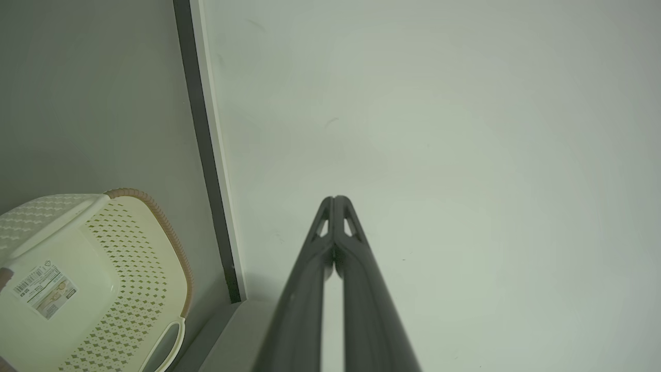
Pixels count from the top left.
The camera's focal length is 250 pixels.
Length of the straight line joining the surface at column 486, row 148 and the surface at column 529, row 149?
5.4 cm.
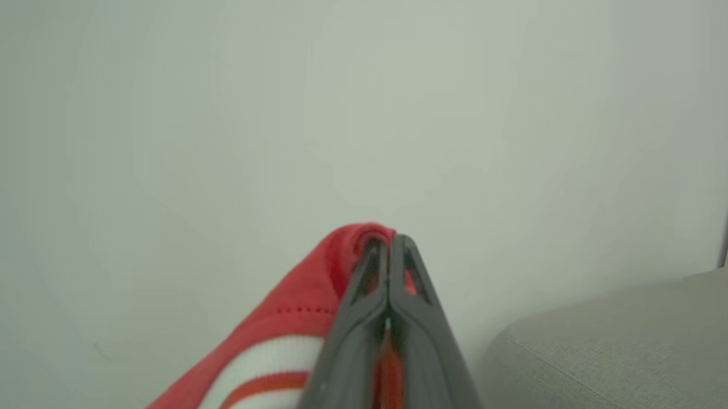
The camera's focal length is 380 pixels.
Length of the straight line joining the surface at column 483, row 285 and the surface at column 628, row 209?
51.3 cm.
